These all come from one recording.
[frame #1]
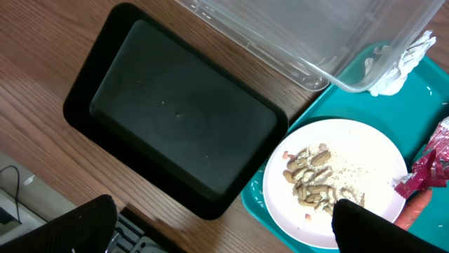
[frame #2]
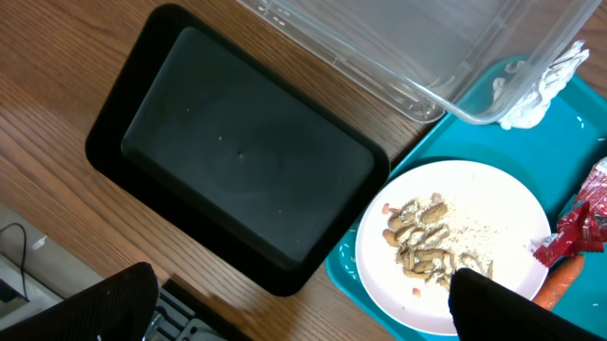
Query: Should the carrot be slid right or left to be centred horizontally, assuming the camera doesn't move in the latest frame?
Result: left
